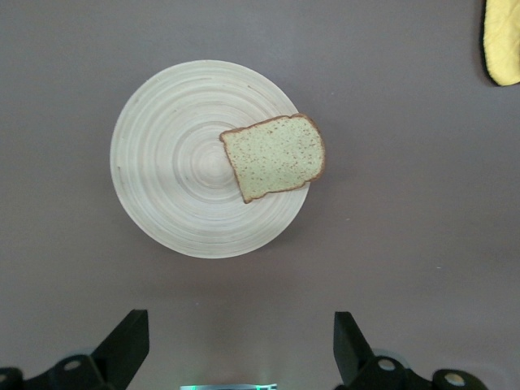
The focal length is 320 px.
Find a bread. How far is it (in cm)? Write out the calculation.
Position in the image: (275, 157)
Edge pixels: (232, 168), (323, 142)
Span in the image = √((323 − 232)² + (168 − 142)²) = 95 px
Actual span ≈ 14.3 cm
Depth = focal length × actual span ÷ span in the image = 320 × 14.3 ÷ 95 = 48.2 cm
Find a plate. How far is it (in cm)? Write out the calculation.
Position in the image: (175, 162)
Edge pixels: (192, 62), (220, 258)
Span in the image = √((220 − 192)² + (258 − 62)²) = 198 px
Actual span ≈ 30.2 cm
Depth = focal length × actual span ÷ span in the image = 320 × 30.2 ÷ 198 = 48.8 cm
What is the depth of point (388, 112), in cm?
50.5
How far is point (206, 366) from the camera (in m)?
0.62
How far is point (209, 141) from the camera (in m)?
0.49
